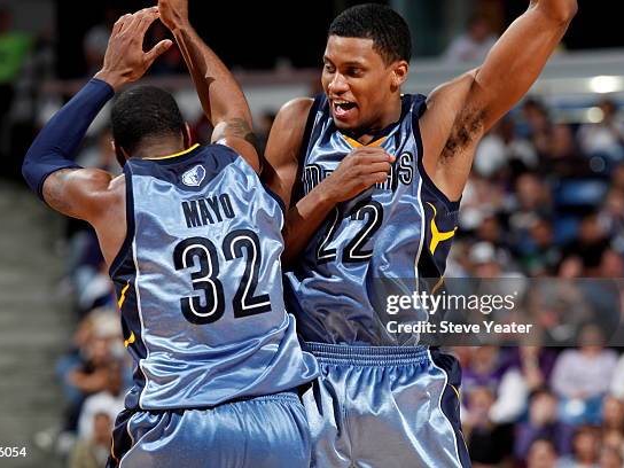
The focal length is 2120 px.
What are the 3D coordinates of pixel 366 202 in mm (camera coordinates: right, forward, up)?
(194, 7552, 112)

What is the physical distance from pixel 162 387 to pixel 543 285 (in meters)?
8.78

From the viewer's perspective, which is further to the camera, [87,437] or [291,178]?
[87,437]

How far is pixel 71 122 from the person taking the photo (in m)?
7.45

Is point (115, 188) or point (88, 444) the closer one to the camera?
point (115, 188)

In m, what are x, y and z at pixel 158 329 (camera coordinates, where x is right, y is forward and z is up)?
(-0.50, 6.92, -0.31)

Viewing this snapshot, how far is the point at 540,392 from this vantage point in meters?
15.1

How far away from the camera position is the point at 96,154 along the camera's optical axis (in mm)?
22005

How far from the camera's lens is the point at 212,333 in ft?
22.6

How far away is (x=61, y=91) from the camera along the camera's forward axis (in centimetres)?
2349

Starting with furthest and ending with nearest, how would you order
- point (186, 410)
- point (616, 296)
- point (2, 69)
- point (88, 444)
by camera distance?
point (2, 69) > point (88, 444) > point (616, 296) > point (186, 410)

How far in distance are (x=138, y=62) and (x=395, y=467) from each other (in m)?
1.76

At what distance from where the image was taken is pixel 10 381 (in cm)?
1995

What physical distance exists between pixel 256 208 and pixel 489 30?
16.1 meters

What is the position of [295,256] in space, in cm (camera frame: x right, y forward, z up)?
(-6, 769, -8)

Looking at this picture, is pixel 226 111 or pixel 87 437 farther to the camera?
pixel 87 437

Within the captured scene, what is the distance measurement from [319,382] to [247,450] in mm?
745

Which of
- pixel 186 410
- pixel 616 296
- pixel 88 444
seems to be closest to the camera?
pixel 186 410

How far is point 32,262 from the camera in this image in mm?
23089

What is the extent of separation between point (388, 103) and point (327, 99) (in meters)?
0.36

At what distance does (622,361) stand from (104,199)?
28.4 feet

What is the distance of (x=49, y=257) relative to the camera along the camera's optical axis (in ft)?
76.4

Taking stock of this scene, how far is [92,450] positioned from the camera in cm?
1591
